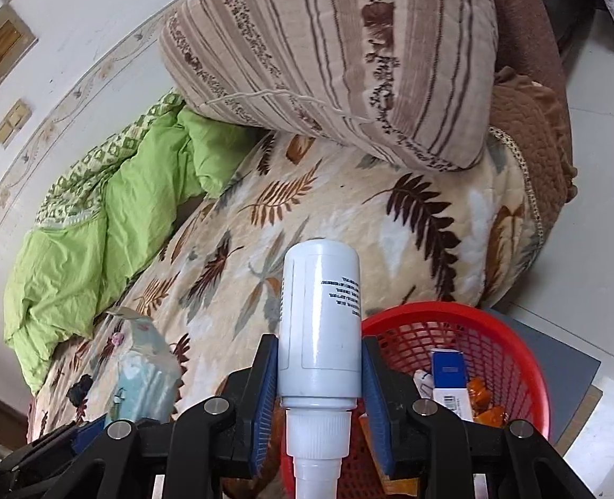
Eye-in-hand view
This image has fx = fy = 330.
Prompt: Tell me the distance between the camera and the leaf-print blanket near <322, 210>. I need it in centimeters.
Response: 44.5 cm.

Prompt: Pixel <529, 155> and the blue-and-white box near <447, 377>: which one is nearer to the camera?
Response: The blue-and-white box near <447, 377>.

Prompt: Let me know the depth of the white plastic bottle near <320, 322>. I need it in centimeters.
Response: 10.6 cm.

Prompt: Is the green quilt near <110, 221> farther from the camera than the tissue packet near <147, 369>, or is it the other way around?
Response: The green quilt.

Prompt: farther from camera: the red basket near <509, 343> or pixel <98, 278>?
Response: Pixel <98, 278>.

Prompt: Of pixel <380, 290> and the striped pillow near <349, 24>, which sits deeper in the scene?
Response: Pixel <380, 290>.

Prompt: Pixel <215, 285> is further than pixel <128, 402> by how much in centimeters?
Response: 36.6 cm.

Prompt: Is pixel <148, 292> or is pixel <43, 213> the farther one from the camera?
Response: Pixel <43, 213>.

